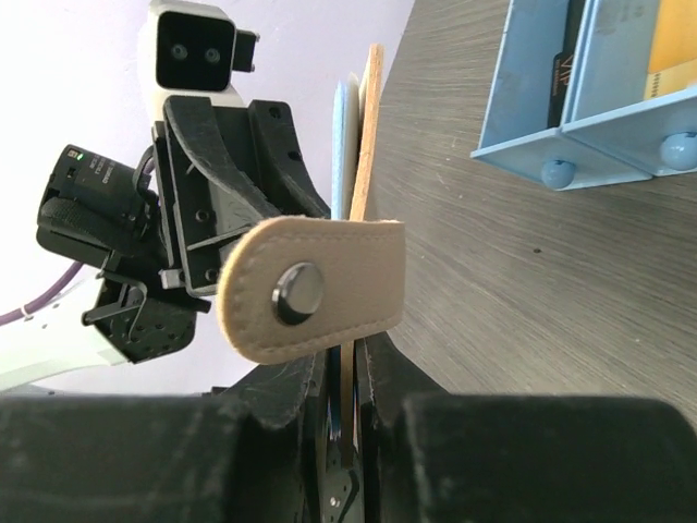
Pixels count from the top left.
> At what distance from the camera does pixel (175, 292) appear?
33.4 cm, roughly.
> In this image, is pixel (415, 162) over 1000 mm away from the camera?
No
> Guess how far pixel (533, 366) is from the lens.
Around 31.5 cm.
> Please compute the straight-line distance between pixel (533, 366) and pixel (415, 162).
I'd say 28.9 cm.
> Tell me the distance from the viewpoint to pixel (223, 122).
I'd say 24.5 cm.
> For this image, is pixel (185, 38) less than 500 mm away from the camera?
Yes
